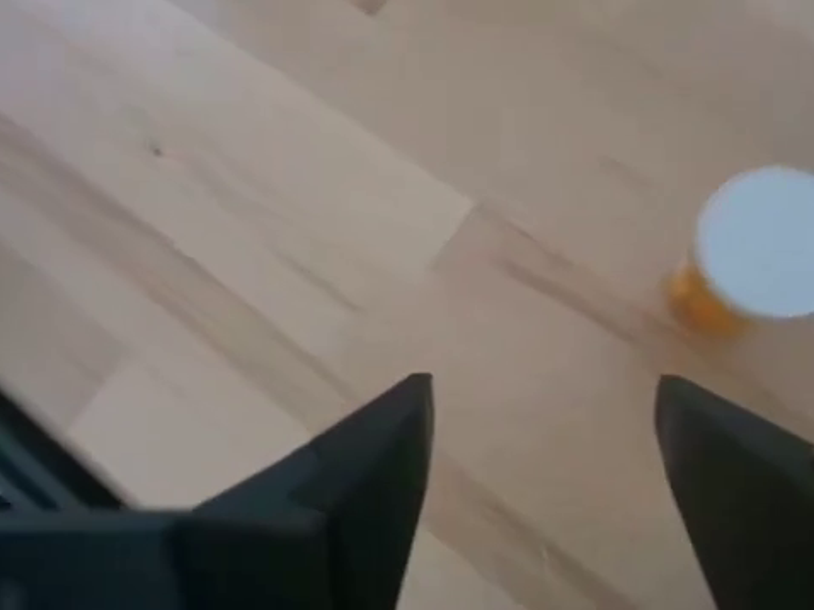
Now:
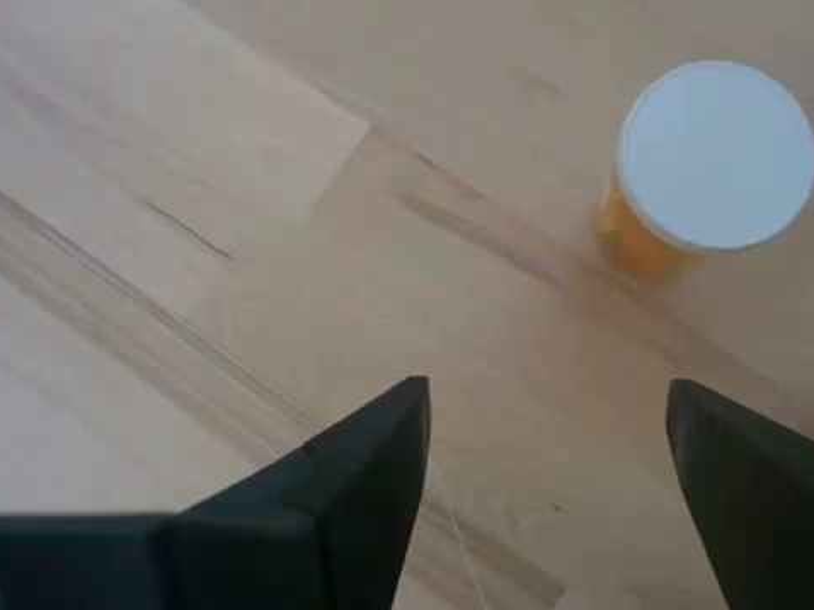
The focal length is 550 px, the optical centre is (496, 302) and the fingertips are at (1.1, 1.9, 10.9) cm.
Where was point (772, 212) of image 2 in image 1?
out of view
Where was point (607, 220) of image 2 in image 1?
[680, 287]
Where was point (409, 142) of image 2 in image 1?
[509, 217]
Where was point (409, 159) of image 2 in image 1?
[509, 231]
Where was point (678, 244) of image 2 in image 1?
[740, 310]
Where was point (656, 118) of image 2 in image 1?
[728, 214]
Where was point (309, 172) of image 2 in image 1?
[423, 241]
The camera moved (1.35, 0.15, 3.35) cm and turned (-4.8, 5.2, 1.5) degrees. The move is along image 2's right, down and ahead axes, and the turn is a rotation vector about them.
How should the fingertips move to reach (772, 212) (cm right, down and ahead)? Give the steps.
In image 1: out of view, so can't triangulate
Depth by eye ≈ 12.0 cm
Right of the camera = (x - centre x) · depth / focal length = (772 - 496) · 12.0 / 550 = 6.0 cm
Down from the camera = (y - centre y) · depth / focal length = (212 - 302) · 12.0 / 550 = -2.0 cm
From the fingertips = (right, down, depth) - fingertips = (6.0, -2.0, 12.0) - (1.1, 1.9, 10.9) = (4.9, -3.9, 1.1) cm
Would the fingertips close on that exact spot? no
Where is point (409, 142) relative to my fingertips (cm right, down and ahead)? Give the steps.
In image 1: (509, 217)
Lens distortion: small
With the camera's turn undone = (509, 217) rotated by (4.8, -5.2, -1.5) degrees = (456, 169)
Shift in x = 456 - 409 = 47 px
Pixels from centre = 456 - 496 = -40 px
Depth = (focal length · move right - pixels from centre · move ahead) / shift = (550 · 1.35 - (-40) · 3.35) / 47 = (742.5 - (-134)) / 47 = 876.5 / 47 = 18.6 cm
Right of the camera = (x - centre x) · depth / focal length = (409 - 496) · 18.6 / 550 = -2.9 cm
Down from the camera = (y - centre y) · depth / focal length = (142 - 302) · 18.6 / 550 = -5.4 cm
From the fingertips = (right, down, depth) - fingertips = (-2.9, -5.4, 18.6) - (1.1, 1.9, 10.9) = (-4.0, -7.3, 7.7) cm
Would the fingertips close on that exact spot? no
